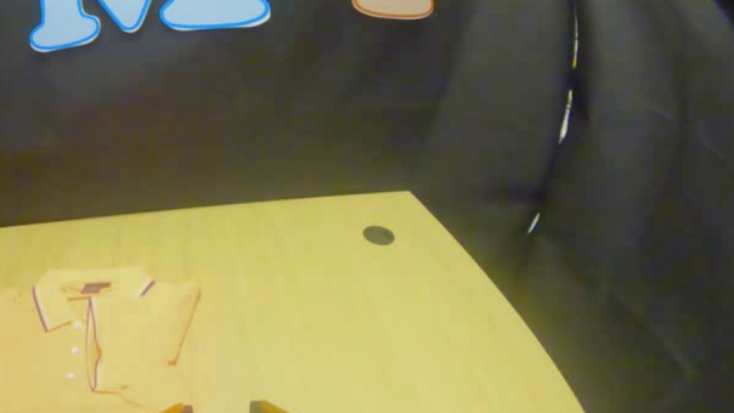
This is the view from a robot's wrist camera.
[request] The surface at 250,130 vs the orange polo shirt @ 23,383: is the first one farther from the camera?
A. Yes B. No
[reply] A.
[request] Estimate how far from the lens the surface at 117,139 is.
A. 133.9 cm B. 51.7 cm C. 83.2 cm
[reply] B.
[request] I'd like the distance from the camera to the surface at 374,276.
A. 57.3 cm B. 35.9 cm
[reply] A.
[request] depth of the surface at 74,203
A. 96.3 cm B. 54.2 cm
[reply] B.
[request] When you look at this photo, can you tell me which of the two, the surface at 317,158 or the surface at 186,157, is positioned farther away from the camera that took it?
A. the surface at 186,157 B. the surface at 317,158
[reply] B.
[request] i need the depth for the surface at 159,50
A. 6.4 cm B. 12.5 cm C. 24.2 cm D. 47.0 cm
[reply] D.
[request] What's the distance between the surface at 374,276 and the orange polo shirt @ 23,383?
A. 101.1 cm B. 12.2 cm C. 24.7 cm D. 50.0 cm
[reply] D.
[request] How far is the surface at 250,130 located from the surface at 186,157?
A. 19.0 cm B. 12.1 cm
[reply] B.
